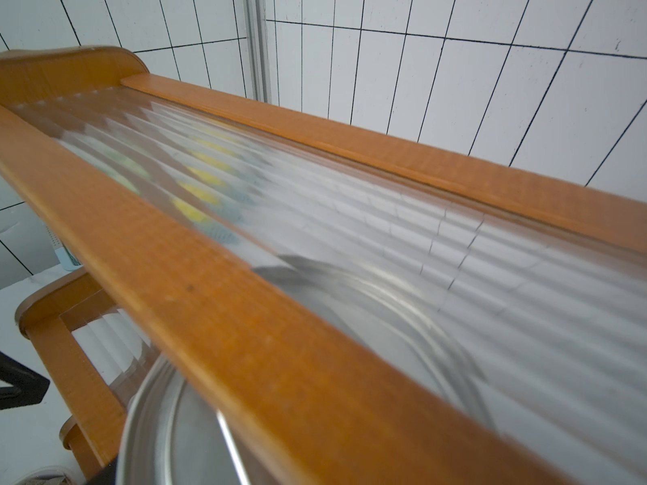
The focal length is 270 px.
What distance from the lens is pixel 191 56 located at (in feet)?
1.65

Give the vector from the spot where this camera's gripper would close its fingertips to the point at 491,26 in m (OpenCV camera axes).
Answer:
(0.195, -0.281, 0.224)

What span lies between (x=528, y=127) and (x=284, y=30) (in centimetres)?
45.1

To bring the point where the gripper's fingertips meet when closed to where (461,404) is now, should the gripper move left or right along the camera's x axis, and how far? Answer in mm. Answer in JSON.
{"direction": "right", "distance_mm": 31}

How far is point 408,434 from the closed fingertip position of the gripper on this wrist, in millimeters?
50

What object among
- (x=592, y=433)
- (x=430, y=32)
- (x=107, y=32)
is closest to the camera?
(x=592, y=433)

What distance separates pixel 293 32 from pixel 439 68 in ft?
0.97

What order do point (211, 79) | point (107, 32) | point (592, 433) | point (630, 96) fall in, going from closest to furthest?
point (592, 433) < point (630, 96) < point (107, 32) < point (211, 79)

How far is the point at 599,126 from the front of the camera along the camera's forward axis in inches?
11.59

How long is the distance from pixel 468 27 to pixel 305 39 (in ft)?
0.94

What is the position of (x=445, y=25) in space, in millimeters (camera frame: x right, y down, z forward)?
(152, -253, 348)

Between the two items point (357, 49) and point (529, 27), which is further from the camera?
point (357, 49)

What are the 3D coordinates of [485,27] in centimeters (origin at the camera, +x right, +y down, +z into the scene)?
(18.7, -23.2, 32.3)

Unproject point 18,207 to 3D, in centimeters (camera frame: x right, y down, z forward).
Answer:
(-49.6, -5.3, 41.9)

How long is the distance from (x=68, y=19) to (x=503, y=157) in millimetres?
631

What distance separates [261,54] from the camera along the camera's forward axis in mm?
581

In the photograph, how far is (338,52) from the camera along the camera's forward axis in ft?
1.53

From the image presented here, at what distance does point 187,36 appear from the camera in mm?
486

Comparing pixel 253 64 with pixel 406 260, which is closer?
pixel 406 260

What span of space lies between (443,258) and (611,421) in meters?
0.04

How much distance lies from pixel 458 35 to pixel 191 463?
0.45m

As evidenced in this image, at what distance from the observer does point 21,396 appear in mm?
163

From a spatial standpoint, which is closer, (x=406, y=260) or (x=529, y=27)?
(x=406, y=260)

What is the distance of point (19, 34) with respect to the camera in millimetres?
346

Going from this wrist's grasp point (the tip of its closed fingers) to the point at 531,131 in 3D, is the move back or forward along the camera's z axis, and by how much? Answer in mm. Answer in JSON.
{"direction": "forward", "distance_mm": 238}

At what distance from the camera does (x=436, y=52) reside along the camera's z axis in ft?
1.20

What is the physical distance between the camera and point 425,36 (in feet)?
1.21
